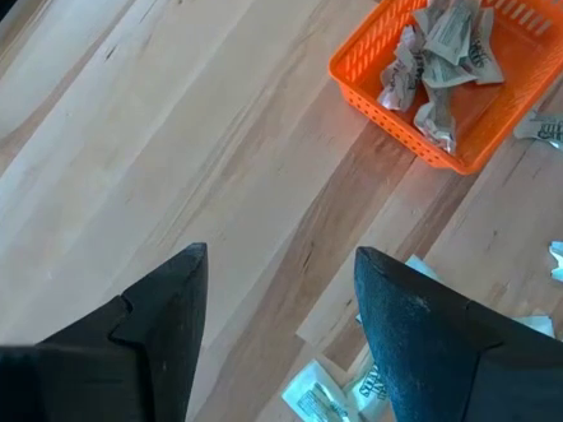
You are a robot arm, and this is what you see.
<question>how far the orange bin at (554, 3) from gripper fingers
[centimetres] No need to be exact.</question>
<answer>30 cm</answer>
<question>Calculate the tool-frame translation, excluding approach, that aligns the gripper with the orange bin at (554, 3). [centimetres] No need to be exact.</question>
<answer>right: 20 cm, then up: 8 cm</answer>
